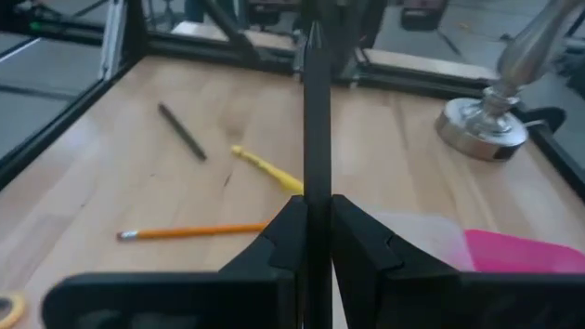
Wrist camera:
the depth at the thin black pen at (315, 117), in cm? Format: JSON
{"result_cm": 10.4}
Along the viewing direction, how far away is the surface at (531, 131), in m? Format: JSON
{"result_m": 0.515}
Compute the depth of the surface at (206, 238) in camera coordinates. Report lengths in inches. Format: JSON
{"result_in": 12.1}
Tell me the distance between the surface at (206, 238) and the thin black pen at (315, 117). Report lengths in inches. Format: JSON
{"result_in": 9.5}
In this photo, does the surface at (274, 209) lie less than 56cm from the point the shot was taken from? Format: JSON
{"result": true}
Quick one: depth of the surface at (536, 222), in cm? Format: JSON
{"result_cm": 37.6}
